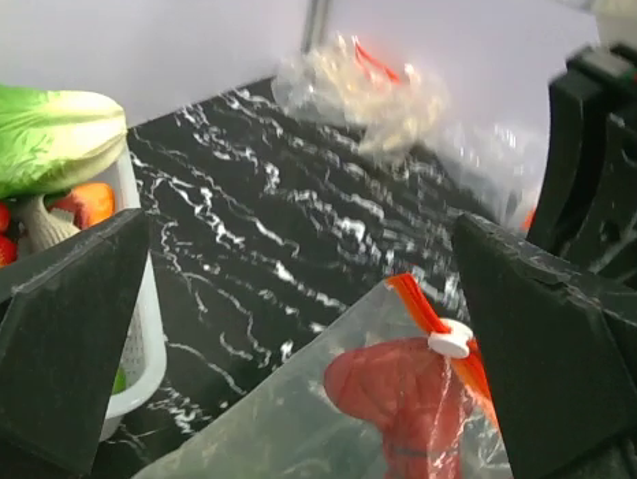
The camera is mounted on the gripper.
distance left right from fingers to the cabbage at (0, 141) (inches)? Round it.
Left 11 in
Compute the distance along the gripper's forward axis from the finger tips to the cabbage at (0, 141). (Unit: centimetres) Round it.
About 24 cm
